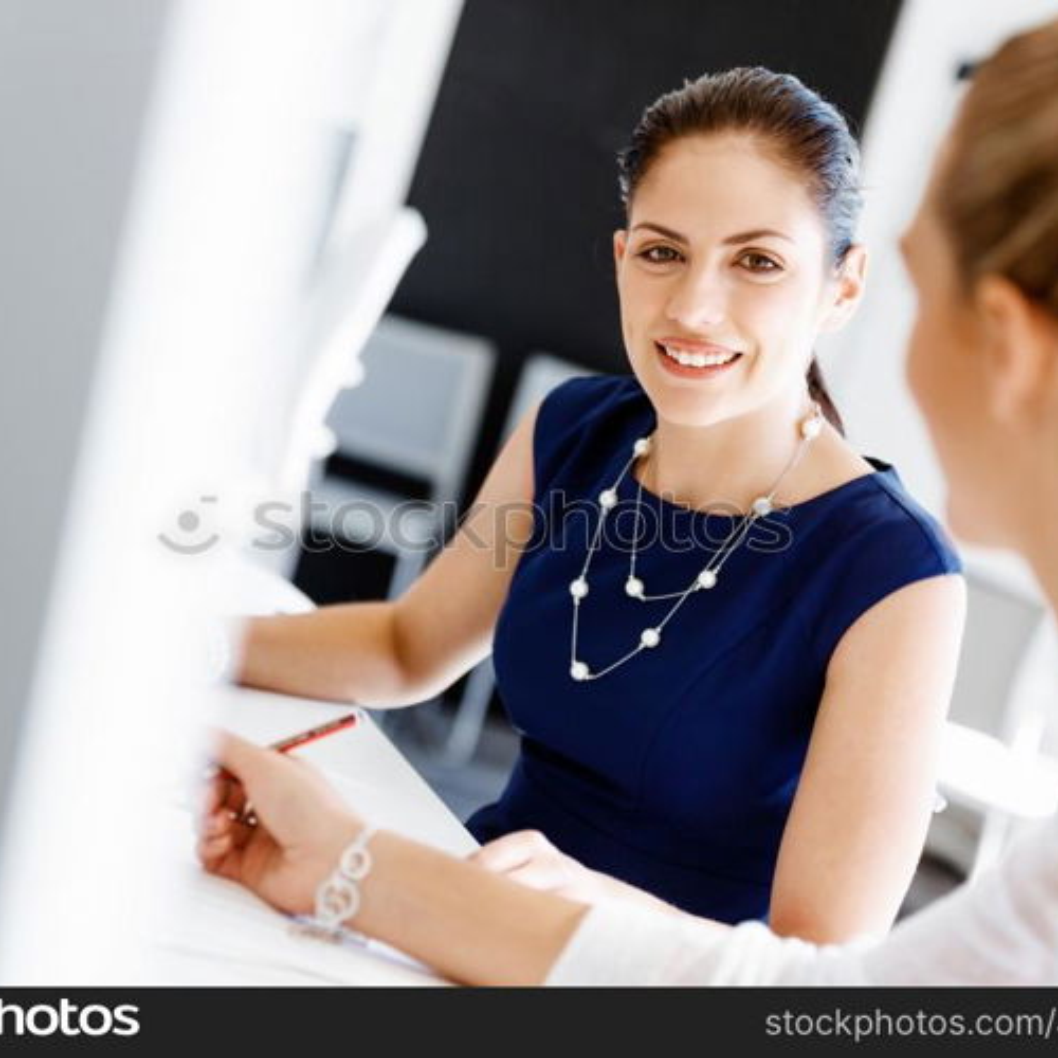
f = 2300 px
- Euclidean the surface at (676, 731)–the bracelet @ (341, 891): 1.2 feet
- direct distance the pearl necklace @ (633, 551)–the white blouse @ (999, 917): 1.7 feet
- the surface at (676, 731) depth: 4.7 feet
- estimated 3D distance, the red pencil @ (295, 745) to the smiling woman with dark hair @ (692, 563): 1.0 feet
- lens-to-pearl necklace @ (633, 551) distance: 5.0 feet
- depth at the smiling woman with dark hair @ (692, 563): 4.9 feet
